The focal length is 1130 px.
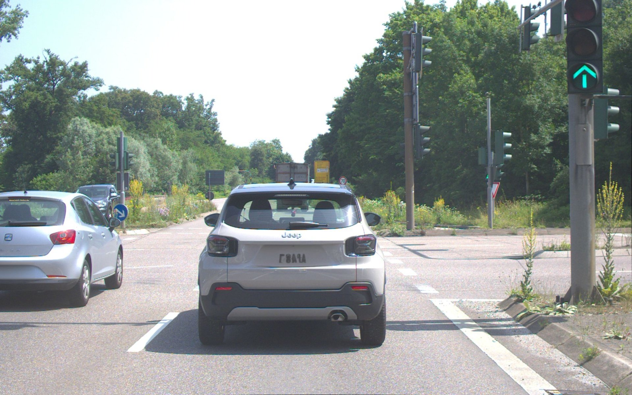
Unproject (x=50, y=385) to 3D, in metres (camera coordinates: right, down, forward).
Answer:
(-2.01, 1.46, 8.61)

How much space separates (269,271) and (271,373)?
94 cm

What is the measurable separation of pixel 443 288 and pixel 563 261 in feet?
19.2

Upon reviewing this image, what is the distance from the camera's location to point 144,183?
43623mm

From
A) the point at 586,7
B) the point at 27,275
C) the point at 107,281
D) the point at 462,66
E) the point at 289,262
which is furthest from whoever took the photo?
the point at 462,66

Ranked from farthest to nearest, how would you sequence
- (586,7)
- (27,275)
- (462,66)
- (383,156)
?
(383,156)
(462,66)
(586,7)
(27,275)

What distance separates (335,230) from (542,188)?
172 ft

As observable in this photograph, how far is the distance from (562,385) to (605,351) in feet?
3.15

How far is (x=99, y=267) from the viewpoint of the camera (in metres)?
14.4

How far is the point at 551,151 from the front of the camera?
196ft

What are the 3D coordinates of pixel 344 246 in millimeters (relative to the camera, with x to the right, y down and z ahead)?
(263, 458, 9858)

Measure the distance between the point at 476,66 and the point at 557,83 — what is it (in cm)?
625

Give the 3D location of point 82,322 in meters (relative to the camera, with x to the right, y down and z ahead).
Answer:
(-2.61, 1.44, 12.72)

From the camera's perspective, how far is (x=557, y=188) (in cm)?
6137

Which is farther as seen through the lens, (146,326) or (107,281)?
(107,281)

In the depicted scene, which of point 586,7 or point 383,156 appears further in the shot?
point 383,156

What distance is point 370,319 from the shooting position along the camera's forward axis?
9.85m

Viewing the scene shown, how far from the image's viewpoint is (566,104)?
5987 centimetres

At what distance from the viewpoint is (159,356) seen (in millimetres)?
10065

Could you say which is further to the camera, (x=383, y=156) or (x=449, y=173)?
(x=383, y=156)

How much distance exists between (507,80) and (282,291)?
51.9 m

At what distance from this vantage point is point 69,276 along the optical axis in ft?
43.3

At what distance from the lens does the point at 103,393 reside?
8.24 m
